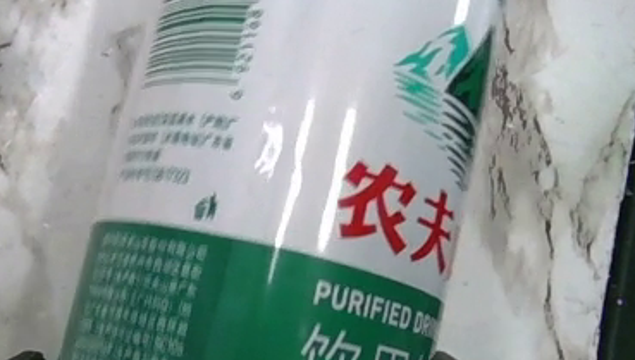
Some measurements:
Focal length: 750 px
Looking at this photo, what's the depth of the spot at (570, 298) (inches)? Approx. 7.5 in
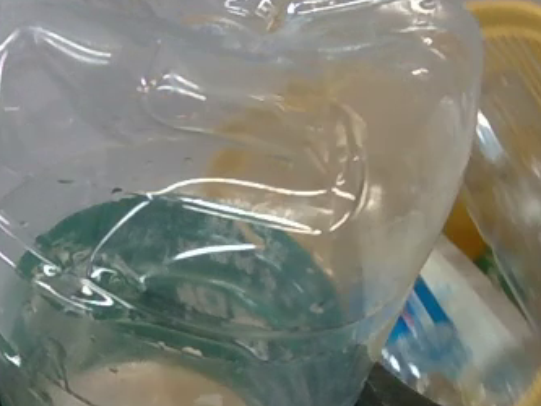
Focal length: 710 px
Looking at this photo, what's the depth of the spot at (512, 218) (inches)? Approx. 15.8 in
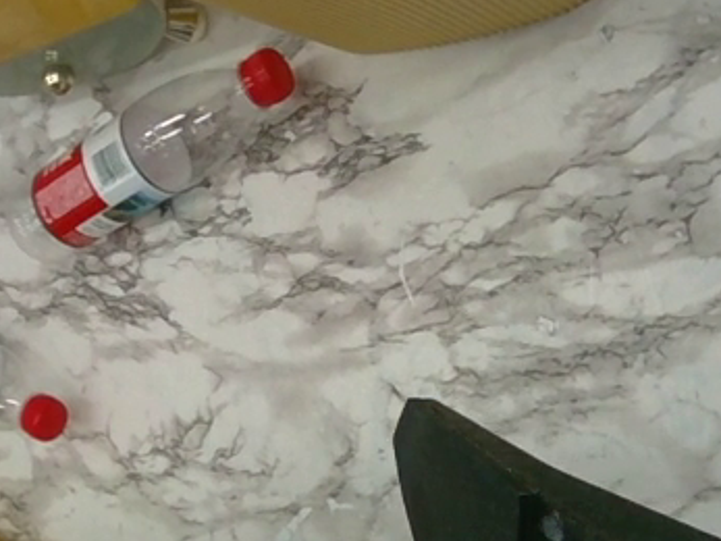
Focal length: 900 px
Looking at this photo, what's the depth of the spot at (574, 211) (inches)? Approx. 18.7 in
